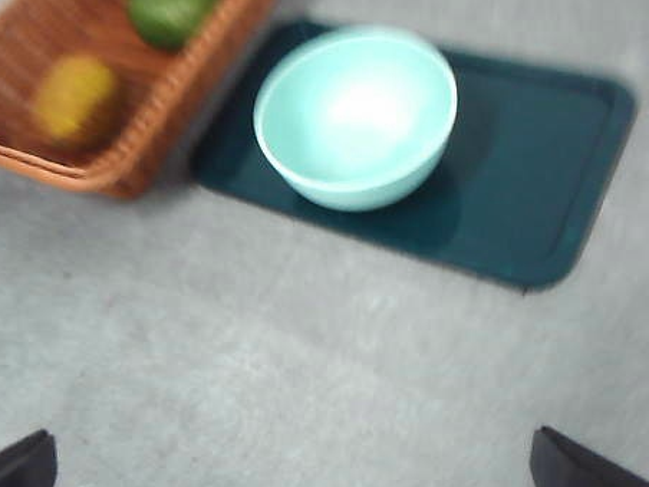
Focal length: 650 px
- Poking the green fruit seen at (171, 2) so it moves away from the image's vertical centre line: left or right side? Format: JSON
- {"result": "right"}
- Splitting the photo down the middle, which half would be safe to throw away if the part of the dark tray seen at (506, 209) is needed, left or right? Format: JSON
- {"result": "left"}
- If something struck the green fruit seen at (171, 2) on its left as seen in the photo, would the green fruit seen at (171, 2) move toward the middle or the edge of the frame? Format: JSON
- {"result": "the middle"}
